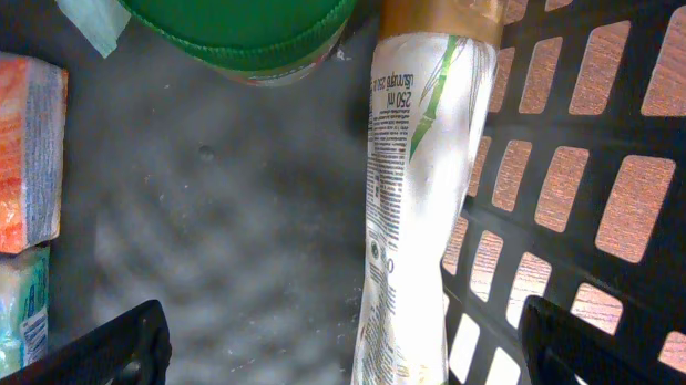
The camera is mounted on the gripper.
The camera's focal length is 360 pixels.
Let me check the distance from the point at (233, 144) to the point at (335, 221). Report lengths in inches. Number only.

2.4

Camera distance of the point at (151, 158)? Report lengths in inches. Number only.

6.4

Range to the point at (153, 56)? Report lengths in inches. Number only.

6.1

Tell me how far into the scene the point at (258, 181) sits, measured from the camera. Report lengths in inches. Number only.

6.8

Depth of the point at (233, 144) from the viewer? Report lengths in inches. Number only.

6.6

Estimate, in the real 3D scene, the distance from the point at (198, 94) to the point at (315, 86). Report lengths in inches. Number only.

2.1

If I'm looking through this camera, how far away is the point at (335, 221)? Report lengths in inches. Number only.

7.1

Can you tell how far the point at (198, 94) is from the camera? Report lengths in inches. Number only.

6.3

